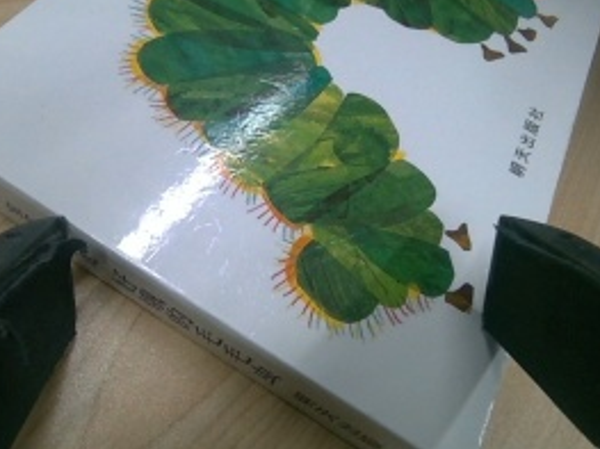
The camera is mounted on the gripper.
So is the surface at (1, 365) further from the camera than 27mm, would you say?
Yes
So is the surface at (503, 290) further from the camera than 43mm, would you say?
Yes
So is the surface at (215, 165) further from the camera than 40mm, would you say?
Yes
